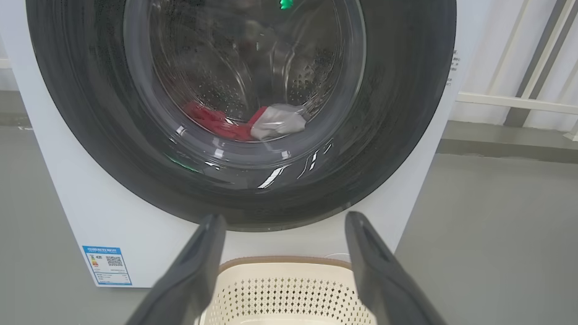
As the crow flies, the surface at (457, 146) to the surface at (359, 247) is 1.57m.
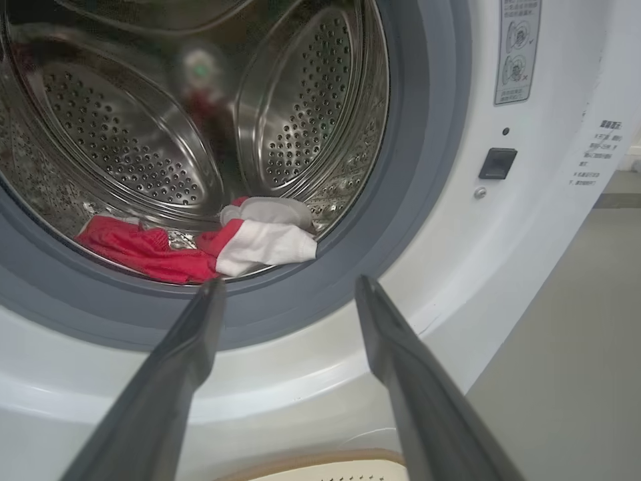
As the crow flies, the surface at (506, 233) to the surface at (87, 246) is 0.37m.
